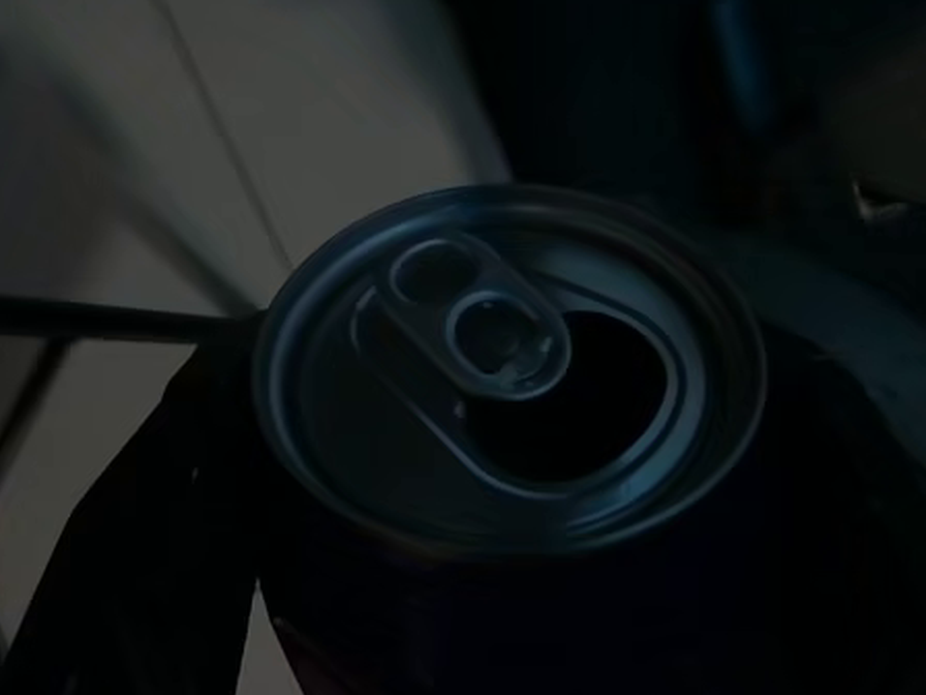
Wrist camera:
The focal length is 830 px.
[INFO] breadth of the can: 46 millimeters
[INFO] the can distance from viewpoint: 76 millimeters
